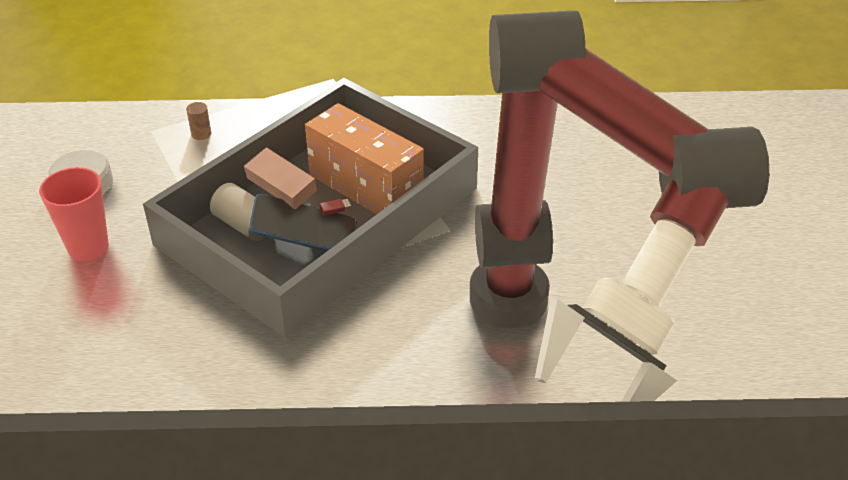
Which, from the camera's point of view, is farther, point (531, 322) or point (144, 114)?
point (144, 114)

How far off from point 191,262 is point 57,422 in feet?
1.641

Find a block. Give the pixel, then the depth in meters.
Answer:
(280, 178), 1.450 meters

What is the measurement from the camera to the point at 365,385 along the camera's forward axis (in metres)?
1.288

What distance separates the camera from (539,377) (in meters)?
0.981

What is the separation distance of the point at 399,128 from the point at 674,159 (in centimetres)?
62.8

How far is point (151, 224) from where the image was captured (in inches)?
56.46

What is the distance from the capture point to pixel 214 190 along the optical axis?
1498 mm

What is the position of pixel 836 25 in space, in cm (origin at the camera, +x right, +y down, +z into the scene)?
(117.8, -61.3, 308.6)

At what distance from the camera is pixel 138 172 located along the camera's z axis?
1584 mm

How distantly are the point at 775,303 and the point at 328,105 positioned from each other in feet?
2.277

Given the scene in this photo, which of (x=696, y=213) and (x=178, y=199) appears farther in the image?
(x=178, y=199)

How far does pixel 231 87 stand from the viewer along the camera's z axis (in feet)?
9.438

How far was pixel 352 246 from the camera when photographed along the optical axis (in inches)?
53.82

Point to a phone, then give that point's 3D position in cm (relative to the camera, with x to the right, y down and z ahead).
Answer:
[299, 223], at (-16.5, -2.2, 143.4)

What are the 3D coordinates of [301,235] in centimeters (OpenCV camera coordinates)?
(-16.1, -0.6, 142.2)

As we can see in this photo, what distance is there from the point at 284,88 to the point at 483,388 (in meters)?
1.748

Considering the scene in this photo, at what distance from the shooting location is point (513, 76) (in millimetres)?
1046
